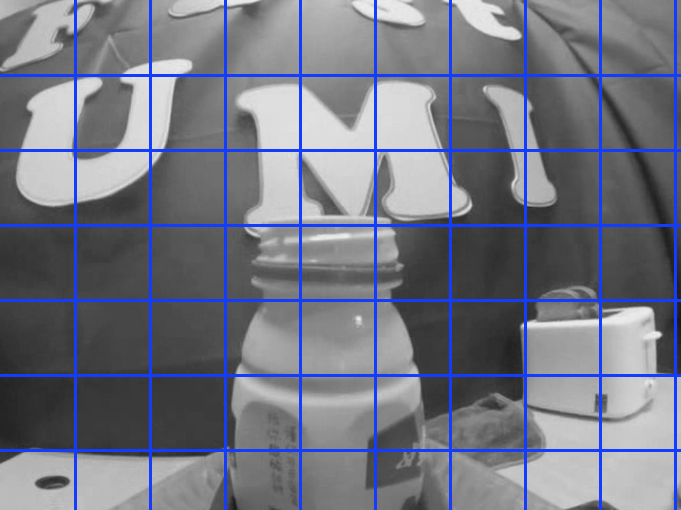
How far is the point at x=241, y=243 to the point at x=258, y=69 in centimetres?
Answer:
about 39.0 centimeters
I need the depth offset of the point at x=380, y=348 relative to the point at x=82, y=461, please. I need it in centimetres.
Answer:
about -31.7 centimeters
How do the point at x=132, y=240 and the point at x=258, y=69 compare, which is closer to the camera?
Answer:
the point at x=132, y=240
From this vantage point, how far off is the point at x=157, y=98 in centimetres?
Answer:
about 55.7 centimeters
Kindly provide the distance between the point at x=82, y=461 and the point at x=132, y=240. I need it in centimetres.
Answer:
about 43.3 centimeters
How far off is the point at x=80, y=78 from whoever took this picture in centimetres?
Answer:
about 55.3 centimeters
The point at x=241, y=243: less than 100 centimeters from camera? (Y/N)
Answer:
Y
